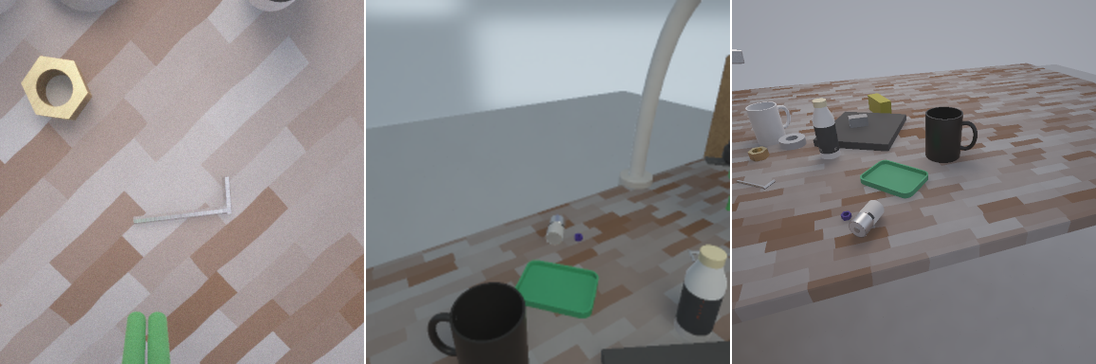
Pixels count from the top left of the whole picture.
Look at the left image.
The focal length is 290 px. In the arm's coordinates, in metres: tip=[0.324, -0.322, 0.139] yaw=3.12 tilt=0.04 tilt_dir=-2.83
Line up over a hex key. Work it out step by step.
Hex key: pixel (193, 213)
Where the gripper would land: (144, 259)
Offset right in the image ≈ 0.038 m
Offset up in the image ≈ 0.042 m
Image right, in the arm's axes = (cos(yaw), sin(yaw)) = (cos(3.12), sin(3.12)) = (-1.000, 0.022)
Image up, in the arm's axes = (-sin(yaw), cos(yaw)) = (-0.022, -1.000)
Move = offset right · image right + offset up · image up = 0.038 · (-1.000, 0.022) + 0.042 · (-0.022, -1.000) = (-0.039, -0.041) m
Target = tip + move = (0.324, -0.322) + (-0.039, -0.041) = (0.285, -0.363) m
Length of the move = √((-0.039)² + (-0.041)²) = 0.057 m
Lined up before moving (within 0.02 m)? 0.057 ≥ 0.02, so no
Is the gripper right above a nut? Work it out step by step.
Nut: pixel (41, 81)
Where the gripper would land: (144, 259)
Offset right in the image ≈ -0.074 m
Offset up in the image ≈ 0.138 m
Image right, in the arm's axes = (cos(yaw), sin(yaw)) = (cos(3.12), sin(3.12)) = (-1.000, 0.022)
Image up, in the arm's axes = (-sin(yaw), cos(yaw)) = (-0.022, -1.000)
Move = offset right · image right + offset up · image up = -0.074 · (-1.000, 0.022) + 0.138 · (-0.022, -1.000) = (0.071, -0.140) m
Target = tip + move = (0.324, -0.322) + (0.071, -0.140) = (0.395, -0.462) m
Length of the move = √(0.071² + (-0.140)²) = 0.157 m
Lined up (within 0.02 m)? 0.157 ≥ 0.02, so no
